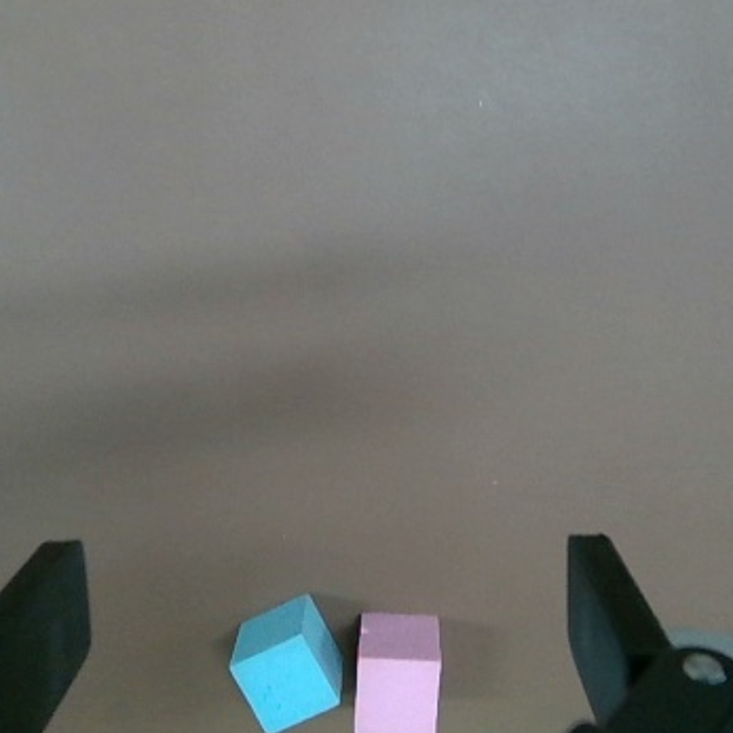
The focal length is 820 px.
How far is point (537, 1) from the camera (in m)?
0.57
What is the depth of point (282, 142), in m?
0.59
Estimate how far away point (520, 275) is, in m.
0.60
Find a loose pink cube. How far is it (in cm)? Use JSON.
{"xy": [396, 674], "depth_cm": 58.0}
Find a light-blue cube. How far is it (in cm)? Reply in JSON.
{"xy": [288, 664], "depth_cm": 57.8}
